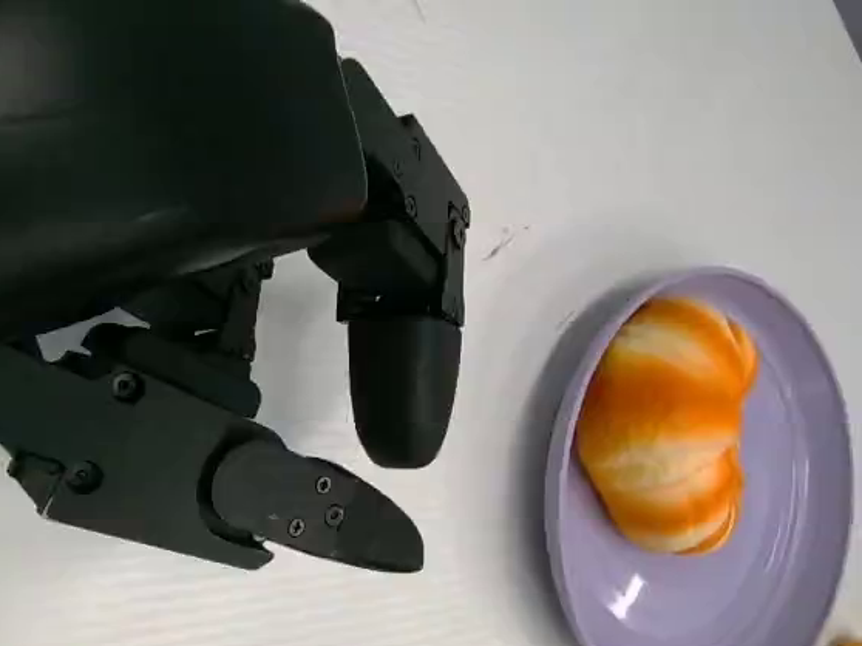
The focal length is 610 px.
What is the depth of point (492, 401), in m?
0.24
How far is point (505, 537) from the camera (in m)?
0.24
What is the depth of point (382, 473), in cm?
21.8
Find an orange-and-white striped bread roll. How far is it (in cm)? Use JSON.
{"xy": [661, 413], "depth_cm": 22.1}
